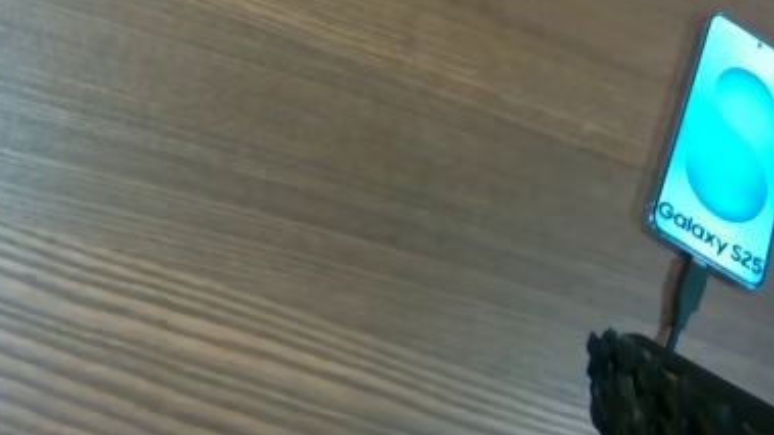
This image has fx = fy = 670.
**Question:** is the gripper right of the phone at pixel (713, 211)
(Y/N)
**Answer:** N

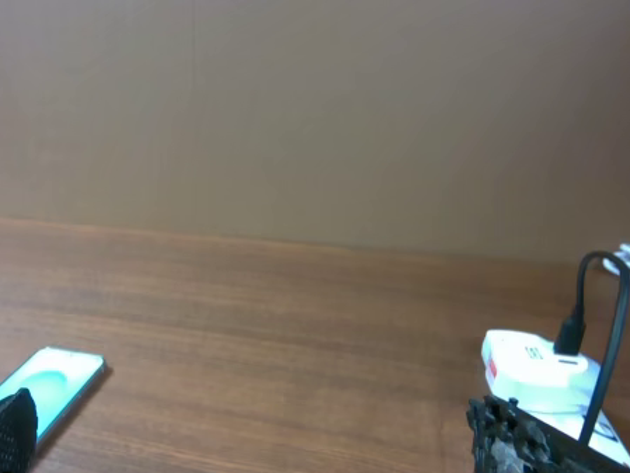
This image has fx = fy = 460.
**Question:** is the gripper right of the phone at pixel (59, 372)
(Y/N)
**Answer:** Y

